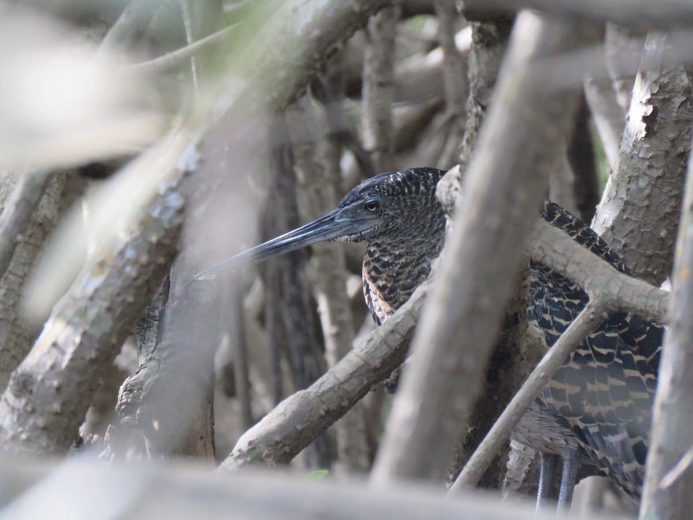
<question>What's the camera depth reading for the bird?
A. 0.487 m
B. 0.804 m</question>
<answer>B.</answer>
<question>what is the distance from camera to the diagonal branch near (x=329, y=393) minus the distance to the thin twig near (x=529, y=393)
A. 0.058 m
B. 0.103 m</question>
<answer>B.</answer>
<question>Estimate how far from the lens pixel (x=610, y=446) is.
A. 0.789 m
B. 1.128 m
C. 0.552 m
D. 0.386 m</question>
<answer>A.</answer>
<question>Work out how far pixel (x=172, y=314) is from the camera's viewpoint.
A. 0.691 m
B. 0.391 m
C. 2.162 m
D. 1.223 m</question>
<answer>A.</answer>
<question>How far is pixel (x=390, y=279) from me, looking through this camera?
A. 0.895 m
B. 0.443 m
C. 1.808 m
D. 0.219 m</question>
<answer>A.</answer>
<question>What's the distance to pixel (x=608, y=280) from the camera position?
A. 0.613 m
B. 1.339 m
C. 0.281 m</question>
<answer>A.</answer>
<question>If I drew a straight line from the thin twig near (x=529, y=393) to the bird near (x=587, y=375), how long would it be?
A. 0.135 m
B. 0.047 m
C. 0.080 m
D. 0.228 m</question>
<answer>D.</answer>
